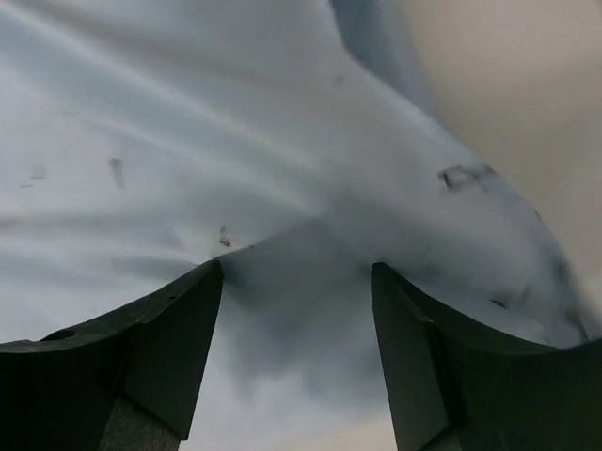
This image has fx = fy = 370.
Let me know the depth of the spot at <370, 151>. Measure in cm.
Around 14.1 cm.
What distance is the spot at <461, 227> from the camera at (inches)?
About 5.7 in.
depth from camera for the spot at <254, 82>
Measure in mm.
Around 138 mm.
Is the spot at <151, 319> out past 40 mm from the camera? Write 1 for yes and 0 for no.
1
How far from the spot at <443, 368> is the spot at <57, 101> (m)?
~0.168 m
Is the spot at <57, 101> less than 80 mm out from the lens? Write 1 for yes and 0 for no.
0
